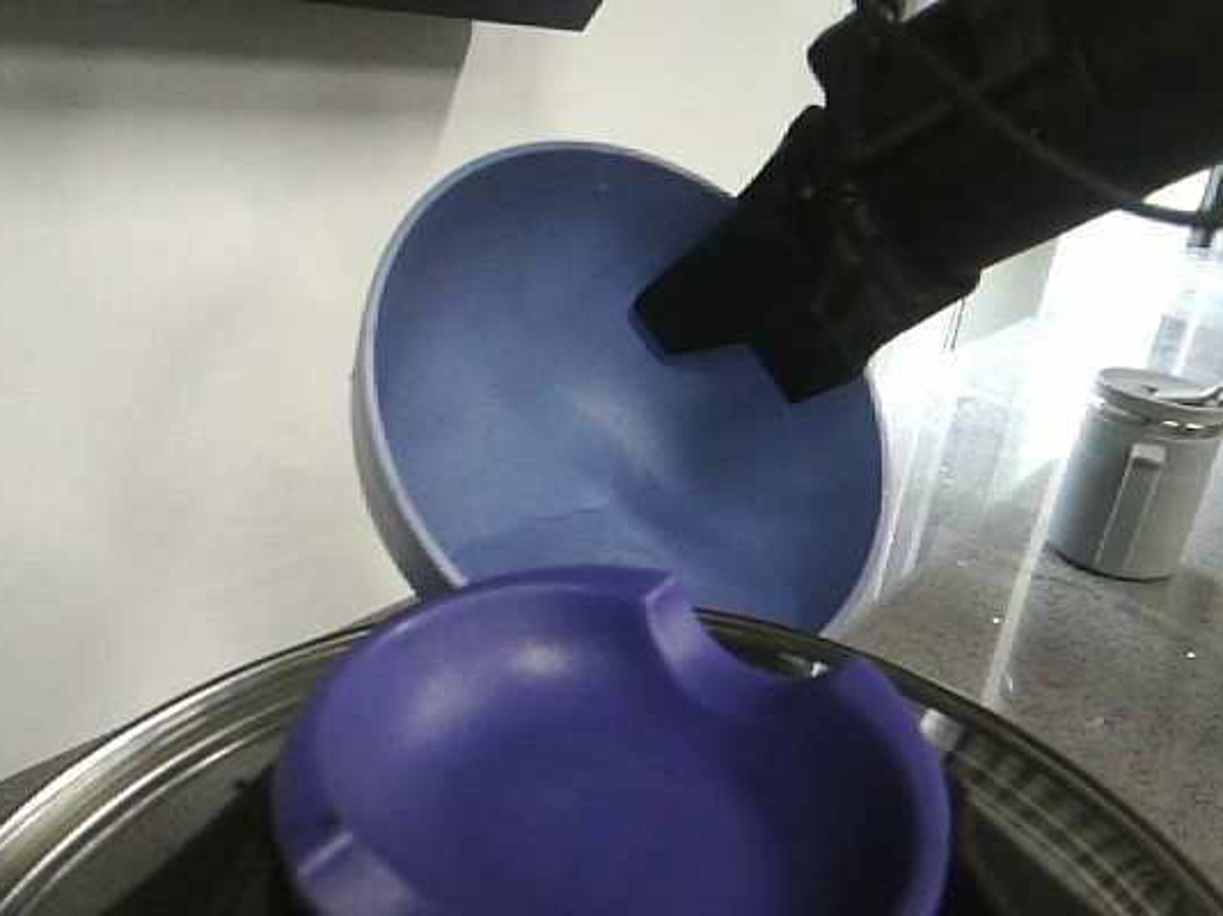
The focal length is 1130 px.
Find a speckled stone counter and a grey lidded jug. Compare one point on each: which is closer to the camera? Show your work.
Speckled stone counter: pixel (1157, 685), depth ≈ 63.6 cm
Grey lidded jug: pixel (1123, 470), depth ≈ 72.4 cm
Comparison: 63.6 < 72.4
Closer to the camera: speckled stone counter
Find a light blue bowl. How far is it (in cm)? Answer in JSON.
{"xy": [566, 392], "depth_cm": 34.0}
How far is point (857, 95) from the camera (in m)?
0.286
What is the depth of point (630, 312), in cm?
34.4
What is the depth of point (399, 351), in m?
0.300
